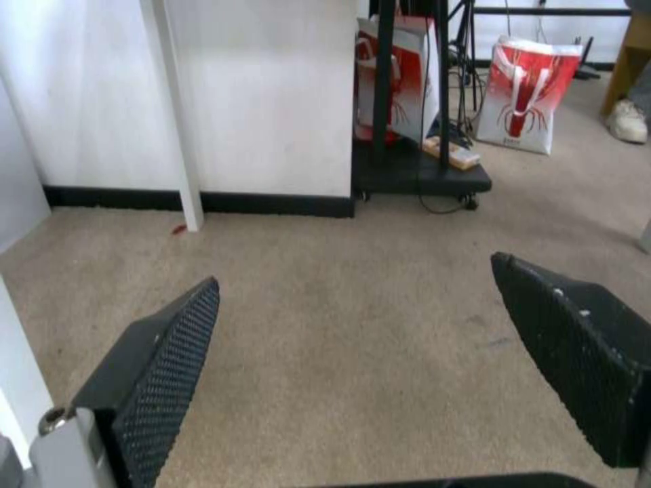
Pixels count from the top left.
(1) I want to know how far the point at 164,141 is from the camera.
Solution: approximately 89.3 cm
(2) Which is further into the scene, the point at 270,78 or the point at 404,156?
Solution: the point at 404,156
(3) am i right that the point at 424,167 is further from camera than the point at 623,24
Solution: no
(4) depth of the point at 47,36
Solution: approximately 79.1 cm
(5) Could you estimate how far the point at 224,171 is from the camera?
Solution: approximately 91.7 cm
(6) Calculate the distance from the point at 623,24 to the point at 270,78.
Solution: approximately 306.8 cm
